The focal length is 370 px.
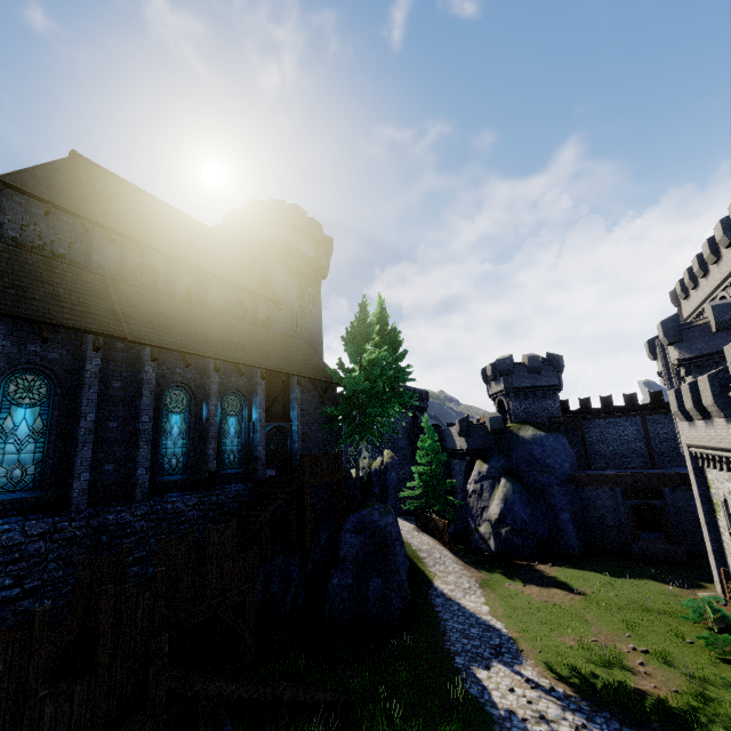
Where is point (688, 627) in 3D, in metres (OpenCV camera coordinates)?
(15.49, 12.58, 17.55)

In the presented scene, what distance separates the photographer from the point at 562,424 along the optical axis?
35188 millimetres

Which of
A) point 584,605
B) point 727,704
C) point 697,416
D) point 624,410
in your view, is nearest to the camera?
point 727,704

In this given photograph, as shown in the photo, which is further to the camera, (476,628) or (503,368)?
(503,368)

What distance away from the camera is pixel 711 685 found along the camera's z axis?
44.6 ft

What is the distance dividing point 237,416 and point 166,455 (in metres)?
4.02

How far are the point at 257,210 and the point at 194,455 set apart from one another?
2039cm

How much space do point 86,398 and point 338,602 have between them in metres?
14.8

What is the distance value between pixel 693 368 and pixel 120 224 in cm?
3838

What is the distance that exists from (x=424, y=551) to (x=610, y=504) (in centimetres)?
1568

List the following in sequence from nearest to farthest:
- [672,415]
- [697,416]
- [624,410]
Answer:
[697,416] < [672,415] < [624,410]

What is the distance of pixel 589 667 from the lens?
15070mm

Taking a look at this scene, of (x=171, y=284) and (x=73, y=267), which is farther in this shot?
(x=171, y=284)

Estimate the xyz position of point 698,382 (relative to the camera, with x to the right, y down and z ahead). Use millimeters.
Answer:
(14860, 739, 16312)

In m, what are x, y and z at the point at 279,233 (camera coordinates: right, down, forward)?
(-6.52, -9.98, 27.64)

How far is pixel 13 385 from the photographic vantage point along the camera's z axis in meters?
11.2

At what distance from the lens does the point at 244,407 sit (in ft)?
62.1

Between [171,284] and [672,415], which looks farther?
[672,415]

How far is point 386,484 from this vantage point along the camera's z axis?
25.9 metres

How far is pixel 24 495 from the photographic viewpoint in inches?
429

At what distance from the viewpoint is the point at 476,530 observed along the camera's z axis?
3206 cm

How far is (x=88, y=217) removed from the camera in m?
16.0

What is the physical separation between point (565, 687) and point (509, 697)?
232cm
